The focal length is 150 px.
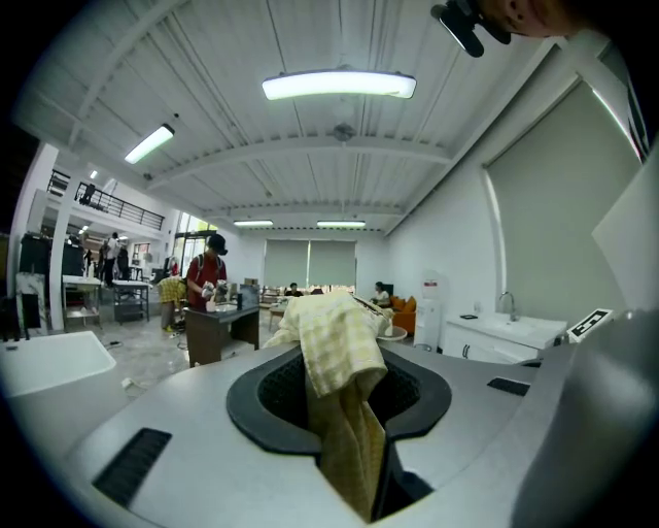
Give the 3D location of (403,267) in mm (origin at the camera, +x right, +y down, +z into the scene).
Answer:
(1751, 122, 3727)

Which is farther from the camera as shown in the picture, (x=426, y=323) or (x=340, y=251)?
(x=340, y=251)

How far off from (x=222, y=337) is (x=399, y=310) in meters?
3.12

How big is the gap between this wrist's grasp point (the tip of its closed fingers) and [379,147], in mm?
2066

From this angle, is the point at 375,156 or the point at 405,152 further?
the point at 375,156

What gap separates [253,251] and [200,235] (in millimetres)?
2384

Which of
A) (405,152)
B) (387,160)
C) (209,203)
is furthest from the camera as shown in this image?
(209,203)

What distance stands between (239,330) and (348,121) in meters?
2.90

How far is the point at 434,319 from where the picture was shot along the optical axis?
203.8cm

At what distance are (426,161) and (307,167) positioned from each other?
1.84m

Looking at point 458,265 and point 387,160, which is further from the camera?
point 387,160

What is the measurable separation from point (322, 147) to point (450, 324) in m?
2.37

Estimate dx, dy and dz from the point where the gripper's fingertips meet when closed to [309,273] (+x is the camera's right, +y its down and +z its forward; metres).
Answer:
(-0.725, 0.278, 4.516)

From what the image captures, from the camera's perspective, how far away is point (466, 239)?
1621mm

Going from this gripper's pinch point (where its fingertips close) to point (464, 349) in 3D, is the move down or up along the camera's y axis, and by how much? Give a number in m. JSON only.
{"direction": "down", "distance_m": 0.700}

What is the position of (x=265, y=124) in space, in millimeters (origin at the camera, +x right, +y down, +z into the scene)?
(-801, -1629, 1388)

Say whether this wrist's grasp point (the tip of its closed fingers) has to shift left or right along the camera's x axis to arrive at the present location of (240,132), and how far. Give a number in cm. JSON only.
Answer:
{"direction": "left", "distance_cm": 117.5}

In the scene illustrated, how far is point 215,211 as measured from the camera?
356.7cm

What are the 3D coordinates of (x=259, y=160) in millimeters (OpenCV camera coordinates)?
(-1123, -1569, 2011)

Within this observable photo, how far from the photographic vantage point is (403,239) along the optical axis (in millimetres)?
3770

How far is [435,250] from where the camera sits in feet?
7.82

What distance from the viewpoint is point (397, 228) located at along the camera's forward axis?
4093mm

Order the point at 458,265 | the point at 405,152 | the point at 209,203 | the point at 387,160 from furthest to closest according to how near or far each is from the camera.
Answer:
1. the point at 209,203
2. the point at 387,160
3. the point at 458,265
4. the point at 405,152

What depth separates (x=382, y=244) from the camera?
181.75 inches

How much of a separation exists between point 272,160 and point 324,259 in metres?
3.06

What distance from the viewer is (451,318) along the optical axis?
1.27 metres

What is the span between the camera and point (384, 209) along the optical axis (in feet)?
11.14
